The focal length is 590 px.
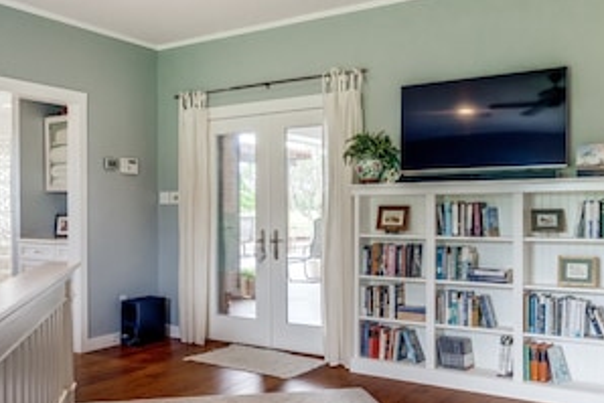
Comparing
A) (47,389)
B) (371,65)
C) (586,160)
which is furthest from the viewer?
(371,65)

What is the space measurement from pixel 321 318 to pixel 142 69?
111 inches

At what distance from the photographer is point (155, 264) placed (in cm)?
557

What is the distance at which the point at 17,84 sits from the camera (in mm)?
4379

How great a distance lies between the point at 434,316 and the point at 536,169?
1.20 metres

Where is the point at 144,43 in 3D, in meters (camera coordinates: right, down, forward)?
(-1.47, -1.46, 5.46)

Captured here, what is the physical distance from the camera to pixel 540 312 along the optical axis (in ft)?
12.7

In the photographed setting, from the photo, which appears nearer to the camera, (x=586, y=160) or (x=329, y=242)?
(x=586, y=160)

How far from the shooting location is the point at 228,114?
5.24 meters

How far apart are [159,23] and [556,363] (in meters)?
3.93

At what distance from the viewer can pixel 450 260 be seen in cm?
415

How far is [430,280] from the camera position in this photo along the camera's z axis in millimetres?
4119

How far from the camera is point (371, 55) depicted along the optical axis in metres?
4.65

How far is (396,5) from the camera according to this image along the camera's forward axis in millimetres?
4564

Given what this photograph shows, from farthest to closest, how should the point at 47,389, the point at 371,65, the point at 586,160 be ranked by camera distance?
the point at 371,65 → the point at 586,160 → the point at 47,389

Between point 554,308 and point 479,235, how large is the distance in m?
0.65

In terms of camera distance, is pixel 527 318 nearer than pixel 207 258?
Yes

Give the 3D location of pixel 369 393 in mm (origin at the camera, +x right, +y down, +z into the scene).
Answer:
(439, 1279, 3873)

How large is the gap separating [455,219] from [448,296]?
1.77 feet

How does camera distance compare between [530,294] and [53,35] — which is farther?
[53,35]

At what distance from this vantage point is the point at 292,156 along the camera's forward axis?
5.00 m

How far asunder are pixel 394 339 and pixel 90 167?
2864 mm

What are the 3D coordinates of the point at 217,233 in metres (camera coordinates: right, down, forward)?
(-0.78, 0.30, 5.30)
